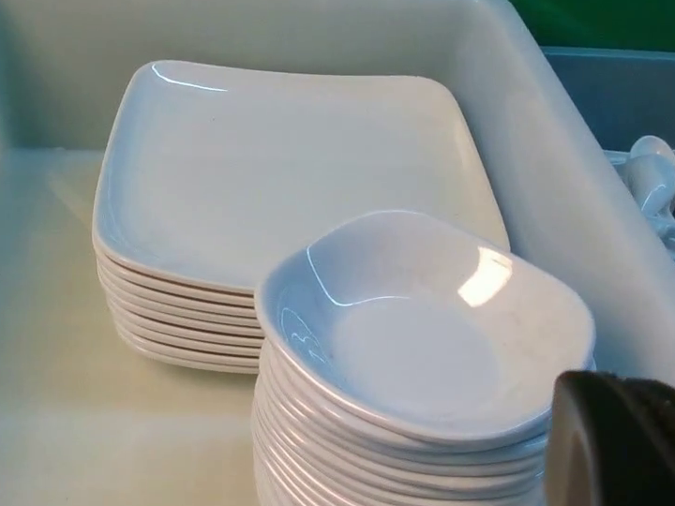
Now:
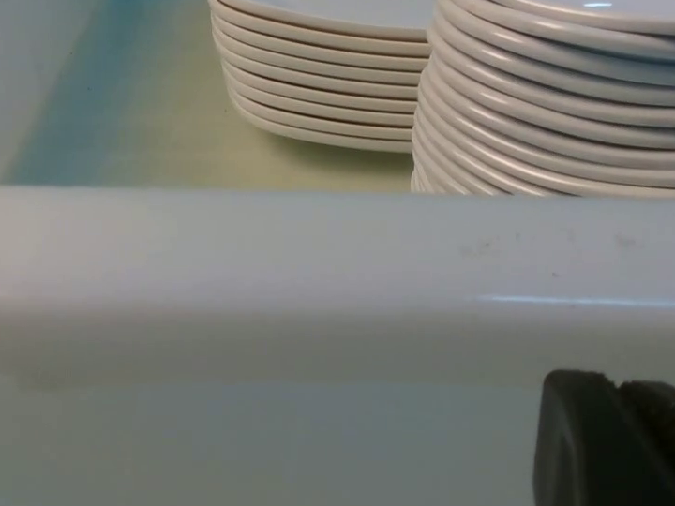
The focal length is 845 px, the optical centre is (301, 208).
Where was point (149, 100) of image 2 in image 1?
[41, 293]
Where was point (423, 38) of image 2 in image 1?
hidden
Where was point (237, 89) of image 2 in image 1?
[116, 318]
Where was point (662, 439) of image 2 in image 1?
on the gripper
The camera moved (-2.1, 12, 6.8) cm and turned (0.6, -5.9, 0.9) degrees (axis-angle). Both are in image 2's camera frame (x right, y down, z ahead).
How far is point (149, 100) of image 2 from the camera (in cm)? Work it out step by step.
Match in image 1: (41, 293)
Lens distortion: small
Corrected for the turn = (41, 293) rotated by (-0.6, 5.9, -0.9) degrees = (135, 303)
Shift in y = 303 − 100 = 203 px
Pixels from centre = 303 − 208 = 95 px
Depth = (focal length × move down − pixels from centre × move ahead) ÷ shift = (845 × 12 − 95 × 6.8) ÷ 203 = (10140 − 646) ÷ 203 = 9494 ÷ 203 = 46.8 cm
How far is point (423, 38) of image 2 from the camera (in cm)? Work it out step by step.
Match in image 1: hidden, so can't triangulate
Depth ≈ 35.6 cm
